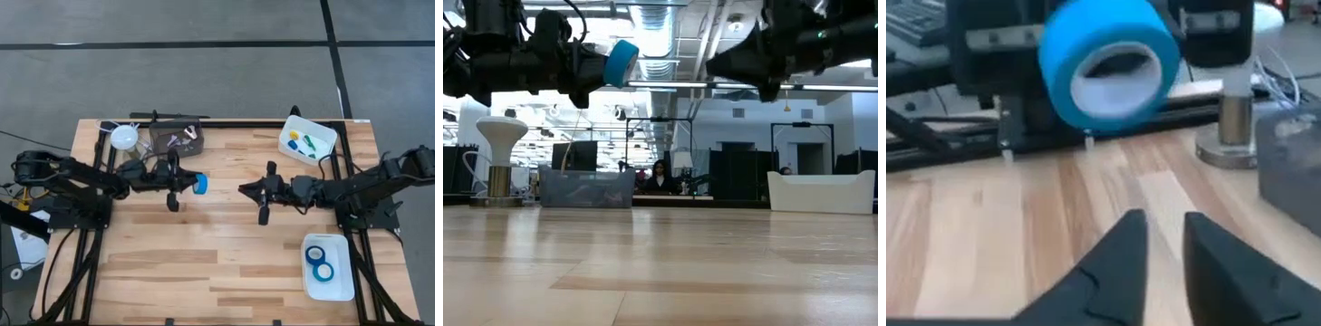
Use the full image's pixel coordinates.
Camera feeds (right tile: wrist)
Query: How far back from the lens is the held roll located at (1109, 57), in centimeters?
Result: 19.0 centimetres
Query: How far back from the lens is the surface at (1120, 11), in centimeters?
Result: 18.5 centimetres
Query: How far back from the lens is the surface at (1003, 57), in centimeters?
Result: 26.3 centimetres
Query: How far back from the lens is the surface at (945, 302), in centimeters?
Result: 38.0 centimetres
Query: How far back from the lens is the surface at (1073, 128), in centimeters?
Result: 61.9 centimetres
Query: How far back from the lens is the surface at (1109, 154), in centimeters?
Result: 59.2 centimetres
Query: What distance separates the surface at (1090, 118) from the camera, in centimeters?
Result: 20.1 centimetres
